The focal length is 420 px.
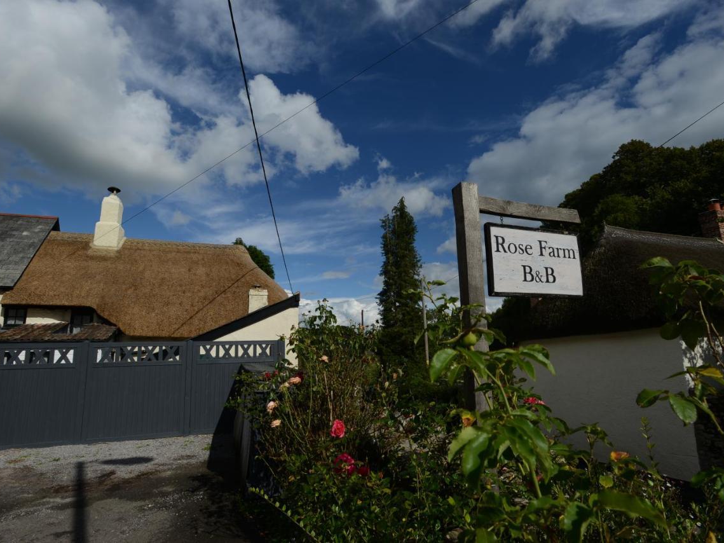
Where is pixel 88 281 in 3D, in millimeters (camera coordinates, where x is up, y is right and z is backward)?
(-331, -9026, -13837)

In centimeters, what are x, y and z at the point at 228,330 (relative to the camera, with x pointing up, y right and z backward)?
(-160, -358, -1122)

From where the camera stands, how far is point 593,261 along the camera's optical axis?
8.68 meters

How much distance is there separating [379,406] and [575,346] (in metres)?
6.35

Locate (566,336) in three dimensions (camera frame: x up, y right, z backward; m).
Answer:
(-1.34, 4.20, -8.46)

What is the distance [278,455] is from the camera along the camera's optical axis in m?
3.45

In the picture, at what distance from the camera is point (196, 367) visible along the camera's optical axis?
9.04 metres

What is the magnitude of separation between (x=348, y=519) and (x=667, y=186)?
28045mm

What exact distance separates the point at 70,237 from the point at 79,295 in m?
3.91

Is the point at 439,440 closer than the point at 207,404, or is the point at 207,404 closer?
the point at 439,440

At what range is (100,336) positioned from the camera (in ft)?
37.4

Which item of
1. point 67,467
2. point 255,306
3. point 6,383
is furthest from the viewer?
point 255,306

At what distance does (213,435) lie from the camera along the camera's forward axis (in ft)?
28.5

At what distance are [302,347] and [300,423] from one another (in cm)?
80

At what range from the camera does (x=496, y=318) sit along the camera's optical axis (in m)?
14.7

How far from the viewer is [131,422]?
27.8ft

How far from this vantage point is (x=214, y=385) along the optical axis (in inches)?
359

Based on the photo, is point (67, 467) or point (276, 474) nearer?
point (276, 474)

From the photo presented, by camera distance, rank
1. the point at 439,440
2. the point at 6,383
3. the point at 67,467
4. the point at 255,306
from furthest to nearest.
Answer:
1. the point at 255,306
2. the point at 6,383
3. the point at 67,467
4. the point at 439,440

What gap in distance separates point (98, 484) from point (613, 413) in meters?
8.16

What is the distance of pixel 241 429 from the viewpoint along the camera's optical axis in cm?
566

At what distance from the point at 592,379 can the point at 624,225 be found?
16.2 m
